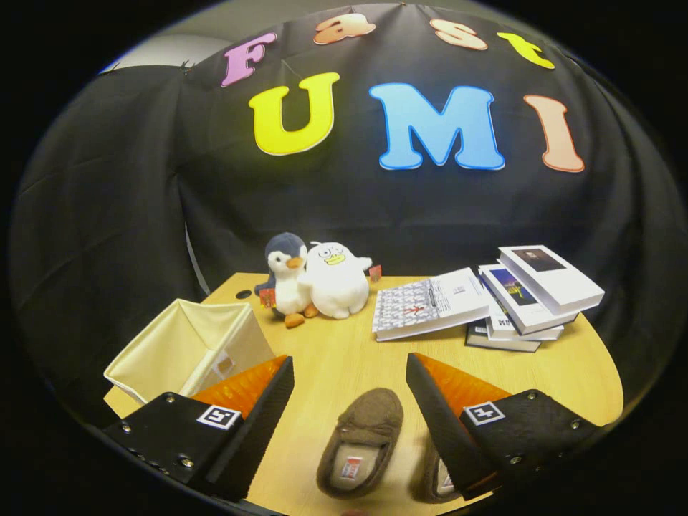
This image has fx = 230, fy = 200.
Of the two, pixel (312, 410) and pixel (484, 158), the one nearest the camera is pixel (312, 410).
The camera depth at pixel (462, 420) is 6.1 centimetres.
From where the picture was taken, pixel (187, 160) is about 76.0 centimetres away.
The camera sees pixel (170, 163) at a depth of 74.4 centimetres.
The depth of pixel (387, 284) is 67.1 centimetres.
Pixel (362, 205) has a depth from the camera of 66.1 centimetres.
